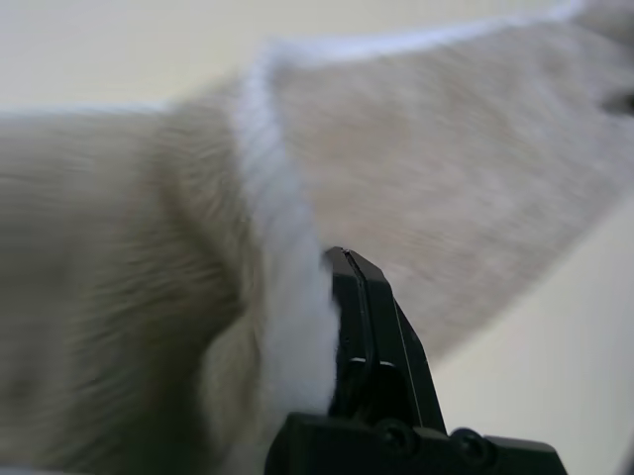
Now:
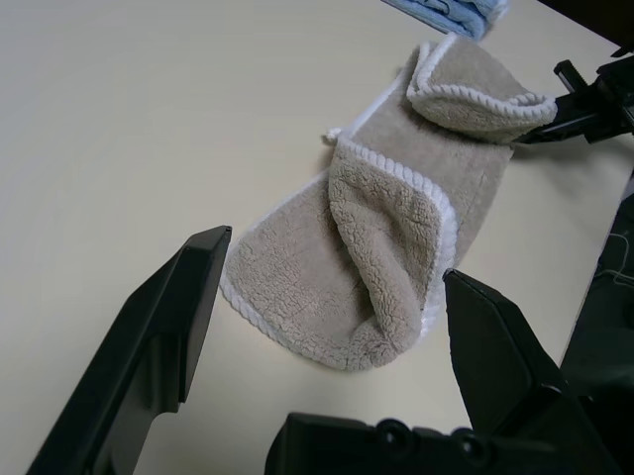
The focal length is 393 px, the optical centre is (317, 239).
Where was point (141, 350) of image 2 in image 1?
on the gripper
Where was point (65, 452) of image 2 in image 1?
on the gripper
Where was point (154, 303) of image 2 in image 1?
on the gripper
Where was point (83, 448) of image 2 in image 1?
on the gripper
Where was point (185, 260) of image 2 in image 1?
on the gripper
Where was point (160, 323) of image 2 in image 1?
on the gripper
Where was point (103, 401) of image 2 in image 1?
on the gripper
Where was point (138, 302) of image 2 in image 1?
on the gripper
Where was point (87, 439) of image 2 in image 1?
on the gripper
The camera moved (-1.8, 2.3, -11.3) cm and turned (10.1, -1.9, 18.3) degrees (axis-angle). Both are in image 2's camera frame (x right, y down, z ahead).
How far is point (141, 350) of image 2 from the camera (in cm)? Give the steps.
In image 1: it moves with the camera, so can't triangulate
Depth by eye ≈ 7.2 cm
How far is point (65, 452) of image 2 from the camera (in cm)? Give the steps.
In image 1: it moves with the camera, so can't triangulate
Depth by eye ≈ 5.5 cm
